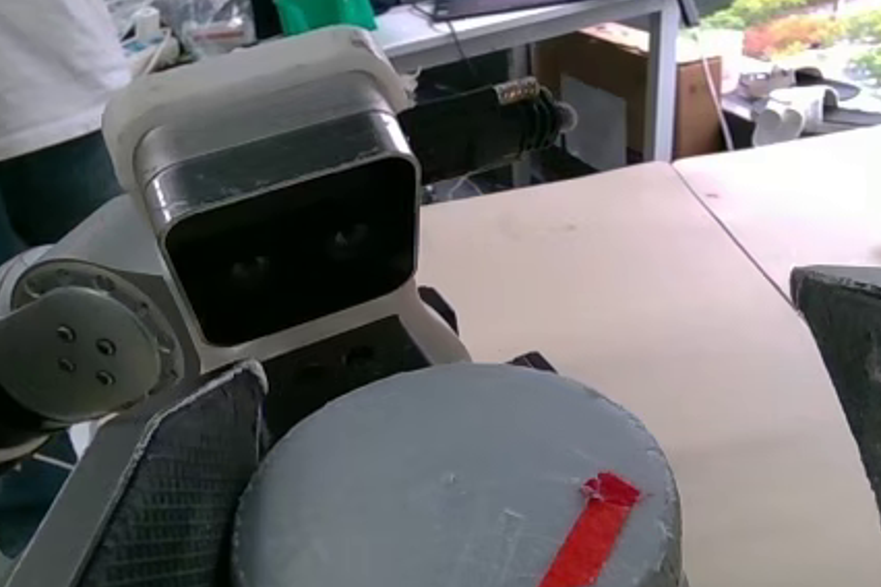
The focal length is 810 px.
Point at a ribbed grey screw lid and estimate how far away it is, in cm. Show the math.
Pixel: (404, 523)
Opposite edges: (236, 550), (679, 550)
Span in pixels = 679 - 236 = 443 px
True span ≈ 4.4 cm
Distance = focal length * true span / span in pixels = 810 * 4.4 / 443 = 8.0 cm
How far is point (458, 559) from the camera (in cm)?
7.7
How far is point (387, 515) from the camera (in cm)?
8.4
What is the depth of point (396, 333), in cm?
15.4
